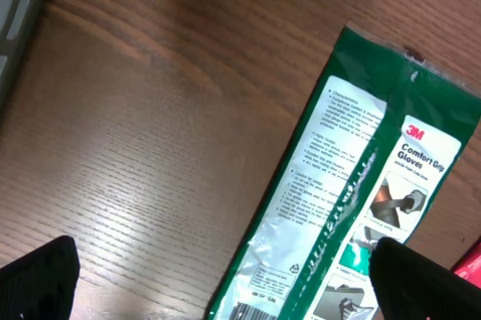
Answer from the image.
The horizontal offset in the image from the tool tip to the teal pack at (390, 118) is 5.2 inches to the right.
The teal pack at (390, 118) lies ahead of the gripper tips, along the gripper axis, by 6.5 inches.
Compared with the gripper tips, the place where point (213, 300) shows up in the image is lower.
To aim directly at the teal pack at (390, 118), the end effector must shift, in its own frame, down.
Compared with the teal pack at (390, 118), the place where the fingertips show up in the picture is lower.
